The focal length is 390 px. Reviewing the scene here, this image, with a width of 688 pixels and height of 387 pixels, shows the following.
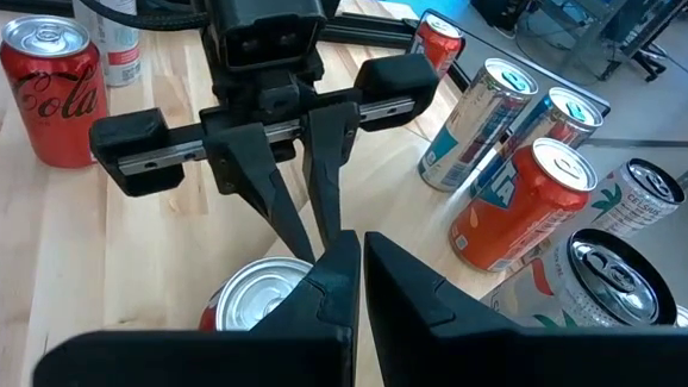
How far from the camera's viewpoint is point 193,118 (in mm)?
444

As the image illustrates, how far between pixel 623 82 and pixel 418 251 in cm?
403.1

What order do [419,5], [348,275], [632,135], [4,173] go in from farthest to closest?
[419,5] > [632,135] > [4,173] > [348,275]

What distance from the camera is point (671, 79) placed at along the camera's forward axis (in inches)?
153.53

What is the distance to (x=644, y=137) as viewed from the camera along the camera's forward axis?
2844 millimetres

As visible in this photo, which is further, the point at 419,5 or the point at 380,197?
the point at 419,5

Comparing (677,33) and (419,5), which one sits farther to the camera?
(677,33)

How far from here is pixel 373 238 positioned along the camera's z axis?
99 mm

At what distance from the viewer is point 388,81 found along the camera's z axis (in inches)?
8.37

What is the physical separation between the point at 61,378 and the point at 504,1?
386.1cm

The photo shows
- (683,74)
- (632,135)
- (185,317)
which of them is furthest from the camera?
(683,74)

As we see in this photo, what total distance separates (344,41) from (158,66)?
31.5 centimetres

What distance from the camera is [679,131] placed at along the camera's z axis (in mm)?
3094

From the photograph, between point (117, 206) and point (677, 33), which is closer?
point (117, 206)

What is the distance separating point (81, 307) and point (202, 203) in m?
0.133

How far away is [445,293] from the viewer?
0.229ft

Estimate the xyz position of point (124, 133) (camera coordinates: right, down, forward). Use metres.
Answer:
(-0.103, -0.028, 0.177)

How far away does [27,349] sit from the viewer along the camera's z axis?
258mm

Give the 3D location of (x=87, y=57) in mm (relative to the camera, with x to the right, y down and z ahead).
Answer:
(-198, -105, 289)

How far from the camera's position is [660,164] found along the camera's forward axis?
2.653 metres

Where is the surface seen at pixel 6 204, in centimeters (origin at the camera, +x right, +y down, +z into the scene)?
(-28.4, 0.9, 31.4)

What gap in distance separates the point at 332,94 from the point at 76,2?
0.325m

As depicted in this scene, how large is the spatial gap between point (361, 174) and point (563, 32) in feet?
12.258
